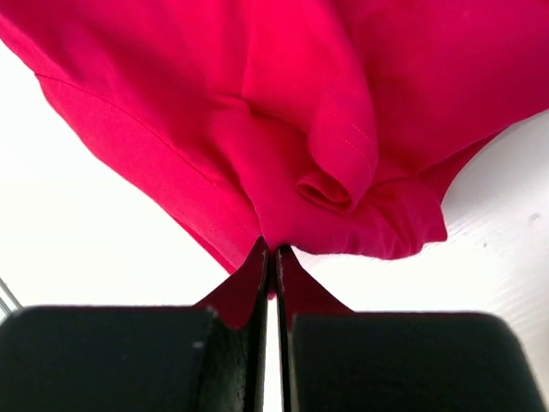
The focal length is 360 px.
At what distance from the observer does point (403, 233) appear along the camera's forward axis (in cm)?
19.3

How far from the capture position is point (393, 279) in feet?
0.739

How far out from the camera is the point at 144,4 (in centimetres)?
20.8

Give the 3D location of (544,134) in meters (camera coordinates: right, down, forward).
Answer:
(0.140, -0.037, 0.183)

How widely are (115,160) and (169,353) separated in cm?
21.8

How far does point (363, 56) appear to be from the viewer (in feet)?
0.619

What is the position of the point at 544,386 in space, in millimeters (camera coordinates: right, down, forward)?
(157, 105, 209)

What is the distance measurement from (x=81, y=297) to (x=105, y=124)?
0.594 feet

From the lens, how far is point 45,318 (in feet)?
0.110

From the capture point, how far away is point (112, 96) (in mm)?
210

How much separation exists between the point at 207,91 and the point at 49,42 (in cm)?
9.7

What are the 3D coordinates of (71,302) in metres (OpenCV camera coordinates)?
(-0.183, 0.087, 0.327)

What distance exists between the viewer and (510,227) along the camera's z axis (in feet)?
0.648

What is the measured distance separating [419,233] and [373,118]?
0.067 m

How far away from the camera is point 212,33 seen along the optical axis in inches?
7.99

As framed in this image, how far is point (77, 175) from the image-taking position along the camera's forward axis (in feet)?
0.961

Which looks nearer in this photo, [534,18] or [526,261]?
[534,18]

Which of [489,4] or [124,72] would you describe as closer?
[489,4]

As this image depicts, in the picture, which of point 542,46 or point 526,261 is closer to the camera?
point 542,46

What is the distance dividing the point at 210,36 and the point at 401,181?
0.134m
